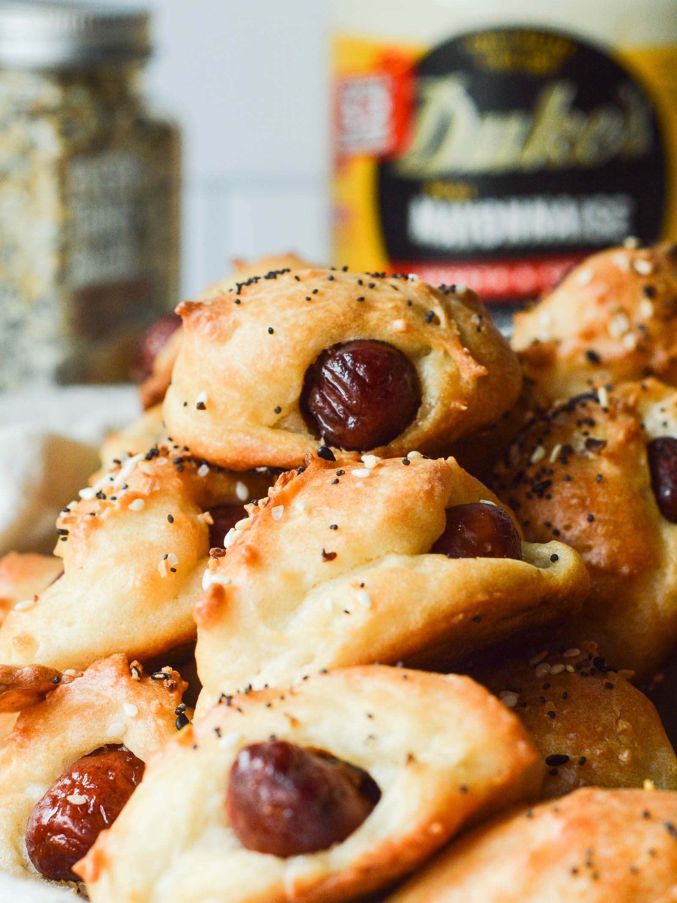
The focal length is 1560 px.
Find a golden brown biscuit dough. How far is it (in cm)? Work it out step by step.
Location: (366, 579)
Opposite edges: (198, 603), (569, 549)
Span in pixels = sqrt((569 - 198)^2 + (603 - 549)^2) = 375 px
Physical span ≈ 6.0 cm
Depth = focal length * physical span / span in pixels = 1560 * 6.0 / 375 = 25.0 cm
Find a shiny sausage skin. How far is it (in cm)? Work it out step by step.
Location: (296, 798)
Opposite edges: (226, 796), (377, 800)
Span in pixels = sqrt((377 - 226)^2 + (800 - 796)^2) = 151 px
Physical span ≈ 2.2 cm
Depth = focal length * physical span / span in pixels = 1560 * 2.2 / 151 = 22.7 cm
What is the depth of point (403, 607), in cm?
24.6
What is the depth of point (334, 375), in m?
0.27
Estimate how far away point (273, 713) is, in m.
0.24
